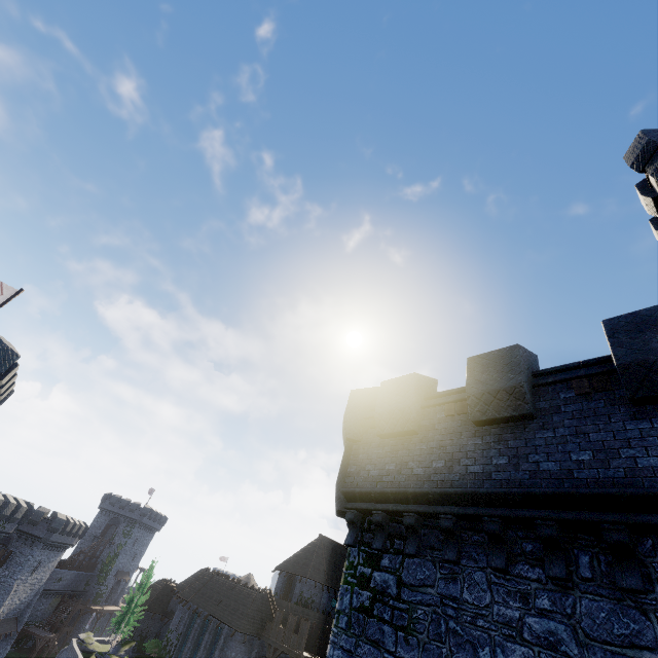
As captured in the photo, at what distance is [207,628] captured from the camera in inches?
1368

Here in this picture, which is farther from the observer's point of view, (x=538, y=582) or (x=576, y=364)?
(x=576, y=364)

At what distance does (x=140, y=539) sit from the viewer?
72.8m

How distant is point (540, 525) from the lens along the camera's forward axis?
609 centimetres

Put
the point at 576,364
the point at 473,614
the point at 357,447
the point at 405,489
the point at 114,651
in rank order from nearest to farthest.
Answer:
the point at 473,614 < the point at 576,364 < the point at 405,489 < the point at 357,447 < the point at 114,651

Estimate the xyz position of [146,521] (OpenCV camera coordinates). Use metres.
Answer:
(-40.46, 42.74, 72.94)

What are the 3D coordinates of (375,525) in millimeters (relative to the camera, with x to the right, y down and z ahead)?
(1235, 5199, 8688)

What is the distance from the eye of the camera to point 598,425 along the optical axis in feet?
20.6

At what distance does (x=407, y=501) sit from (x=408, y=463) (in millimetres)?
931

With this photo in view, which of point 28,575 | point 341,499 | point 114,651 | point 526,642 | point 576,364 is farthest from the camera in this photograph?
point 28,575

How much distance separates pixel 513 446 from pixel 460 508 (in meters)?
1.79

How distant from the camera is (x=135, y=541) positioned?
233ft

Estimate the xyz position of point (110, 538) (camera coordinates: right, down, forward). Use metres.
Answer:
(-46.03, 44.08, 69.31)

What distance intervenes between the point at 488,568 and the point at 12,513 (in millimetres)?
51672

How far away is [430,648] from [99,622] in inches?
3555

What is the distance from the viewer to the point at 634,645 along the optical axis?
4738mm

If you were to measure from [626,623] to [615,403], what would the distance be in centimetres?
344

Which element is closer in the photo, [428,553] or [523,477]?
[523,477]

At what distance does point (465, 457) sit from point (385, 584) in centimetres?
356

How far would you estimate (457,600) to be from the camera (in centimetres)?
657

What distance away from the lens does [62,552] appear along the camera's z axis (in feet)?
170

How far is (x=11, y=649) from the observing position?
164ft

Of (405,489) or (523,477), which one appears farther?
(405,489)
